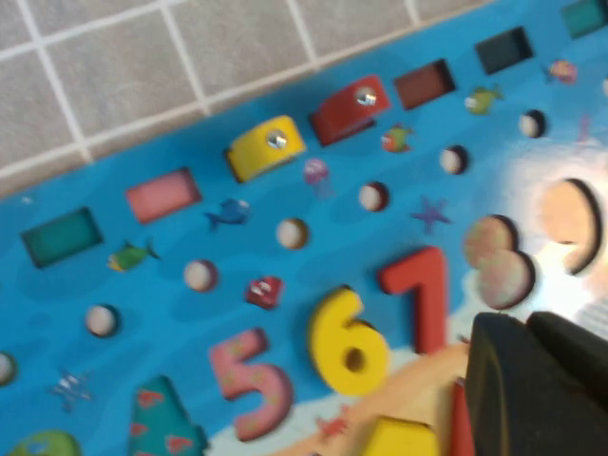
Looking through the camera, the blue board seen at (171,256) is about 21.8 centimetres away.
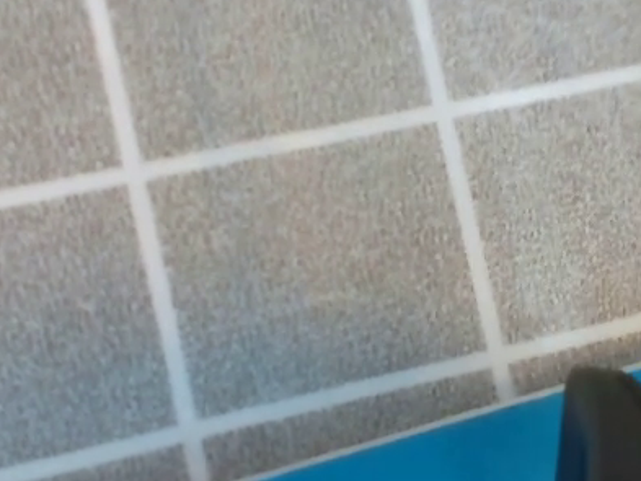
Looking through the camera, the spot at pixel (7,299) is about 14.8 centimetres away.
